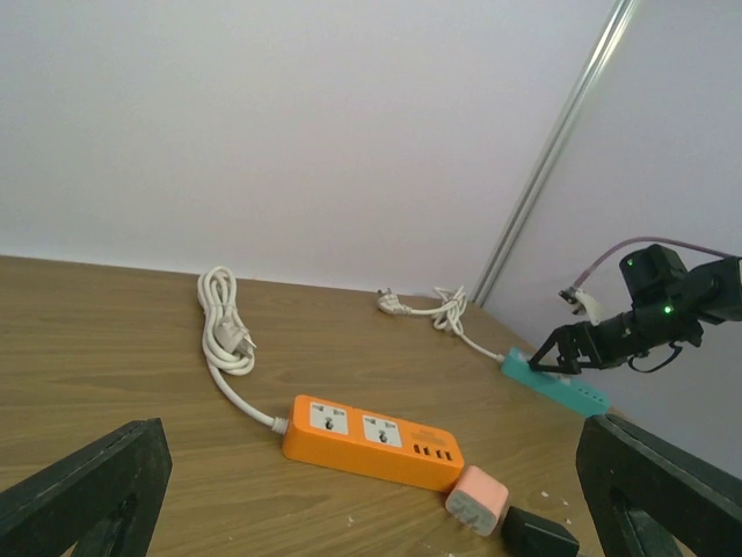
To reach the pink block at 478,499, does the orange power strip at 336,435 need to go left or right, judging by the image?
right

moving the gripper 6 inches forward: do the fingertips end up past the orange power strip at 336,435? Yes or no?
No.

